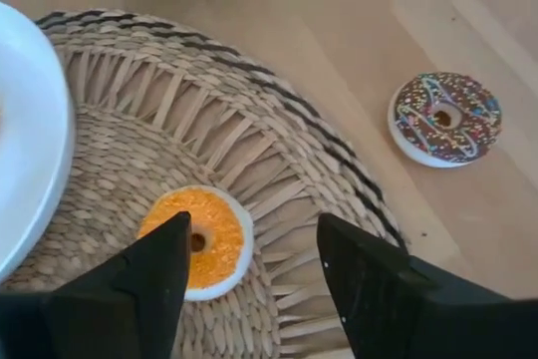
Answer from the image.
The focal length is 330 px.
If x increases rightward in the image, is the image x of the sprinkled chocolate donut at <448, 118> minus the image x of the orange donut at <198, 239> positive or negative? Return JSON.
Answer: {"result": "positive"}
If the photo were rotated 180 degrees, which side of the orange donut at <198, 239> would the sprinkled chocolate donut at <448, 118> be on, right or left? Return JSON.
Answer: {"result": "left"}
